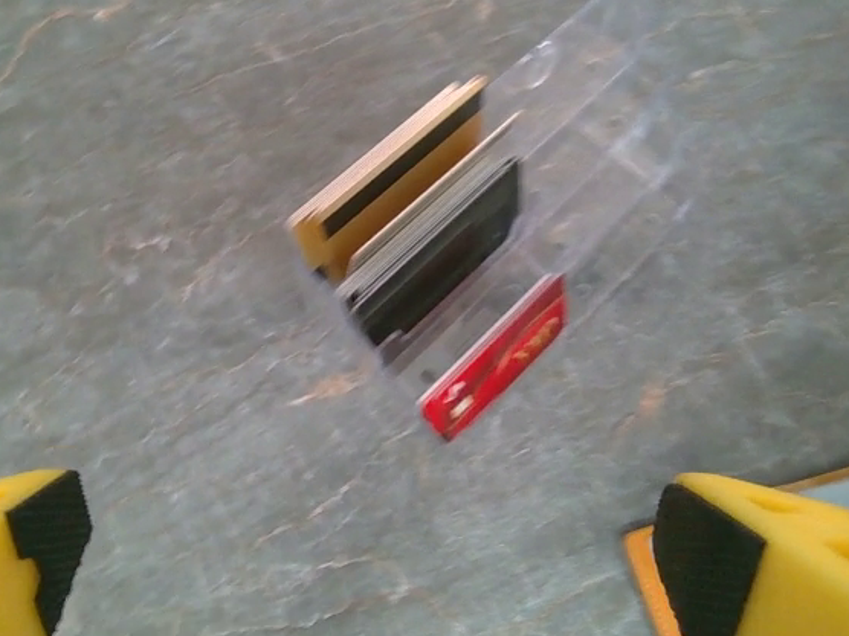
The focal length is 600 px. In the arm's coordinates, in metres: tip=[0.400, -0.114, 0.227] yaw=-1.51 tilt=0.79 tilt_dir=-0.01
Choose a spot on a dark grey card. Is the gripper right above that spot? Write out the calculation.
Dark grey card: at (440, 247)
Going straight down, the gripper lands at: (349, 493)
Error right in the picture: about 0.035 m
Error up in the picture: about 0.092 m
Picture right, in the arm's axes = (cos(yaw), sin(yaw)) = (cos(-1.51), sin(-1.51)) = (0.061, -0.998)
Picture up, in the arm's axes = (-sin(yaw), cos(yaw)) = (0.998, 0.061)
Move = error right * picture right + error up * picture up = 0.035 * (0.061, -0.998) + 0.092 * (0.998, 0.061) = (0.094, -0.029) m
Target = tip + move = (0.400, -0.114) + (0.094, -0.029) = (0.494, -0.143) m
Distance to move = sqrt(0.094^2 + (-0.029)^2) = 0.098 m
Lined up (within 0.02 m)? 0.098 >= 0.02, so no
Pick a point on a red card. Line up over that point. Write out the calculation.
Red card: at (493, 357)
Going straight down, the gripper lands at: (349, 493)
Error right in the picture: about 0.066 m
Error up in the picture: about 0.058 m
Picture right, in the arm's axes = (cos(yaw), sin(yaw)) = (cos(-1.51), sin(-1.51)) = (0.061, -0.998)
Picture up, in the arm's axes = (-sin(yaw), cos(yaw)) = (0.998, 0.061)
Move = error right * picture right + error up * picture up = 0.066 * (0.061, -0.998) + 0.058 * (0.998, 0.061) = (0.062, -0.062) m
Target = tip + move = (0.400, -0.114) + (0.062, -0.062) = (0.462, -0.176) m
Distance to move = sqrt(0.062^2 + (-0.062)^2) = 0.088 m
Lined up before the move (within 0.02 m)? 0.088 >= 0.02, so no
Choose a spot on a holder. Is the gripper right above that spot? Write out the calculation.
Holder: at (573, 183)
Going straight down, the gripper lands at: (349, 493)
Error right in the picture: about 0.130 m
Error up in the picture: about 0.168 m
Picture right, in the arm's axes = (cos(yaw), sin(yaw)) = (cos(-1.51), sin(-1.51)) = (0.061, -0.998)
Picture up, in the arm's axes = (-sin(yaw), cos(yaw)) = (0.998, 0.061)
Move = error right * picture right + error up * picture up = 0.130 * (0.061, -0.998) + 0.168 * (0.998, 0.061) = (0.176, -0.119) m
Target = tip + move = (0.400, -0.114) + (0.176, -0.119) = (0.576, -0.233) m
Distance to move = sqrt(0.176^2 + (-0.119)^2) = 0.212 m
Lined up (within 0.02 m)? 0.212 >= 0.02, so no
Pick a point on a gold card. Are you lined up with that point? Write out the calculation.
Gold card: at (387, 171)
Going straight down, the gripper lands at: (349, 493)
Error right in the picture: about 0.012 m
Error up in the picture: about 0.111 m
Picture right, in the arm's axes = (cos(yaw), sin(yaw)) = (cos(-1.51), sin(-1.51)) = (0.061, -0.998)
Picture up, in the arm's axes = (-sin(yaw), cos(yaw)) = (0.998, 0.061)
Move = error right * picture right + error up * picture up = 0.012 * (0.061, -0.998) + 0.111 * (0.998, 0.061) = (0.112, -0.005) m
Target = tip + move = (0.400, -0.114) + (0.112, -0.005) = (0.512, -0.119) m
Distance to move = sqrt(0.112^2 + (-0.005)^2) = 0.112 m
Lined up (within 0.02 m)? 0.112 >= 0.02, so no
